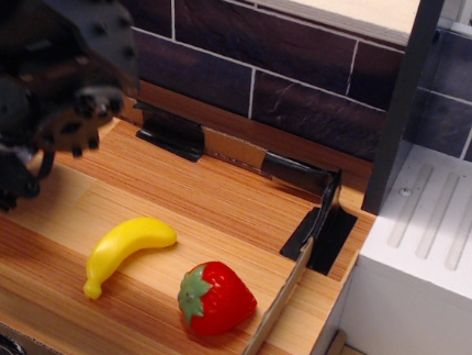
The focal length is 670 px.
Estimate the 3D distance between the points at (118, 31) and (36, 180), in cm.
14.0
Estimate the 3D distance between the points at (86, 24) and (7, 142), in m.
0.099
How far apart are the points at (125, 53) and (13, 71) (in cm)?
4.1
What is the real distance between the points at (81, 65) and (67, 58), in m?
0.005
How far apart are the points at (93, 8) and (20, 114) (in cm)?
6.9
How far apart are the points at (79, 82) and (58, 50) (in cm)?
1.7
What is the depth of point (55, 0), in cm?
19.8
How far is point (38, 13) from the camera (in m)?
0.198
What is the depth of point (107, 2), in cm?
23.8
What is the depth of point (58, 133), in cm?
27.9
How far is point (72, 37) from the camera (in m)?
0.219
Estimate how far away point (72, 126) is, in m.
0.281
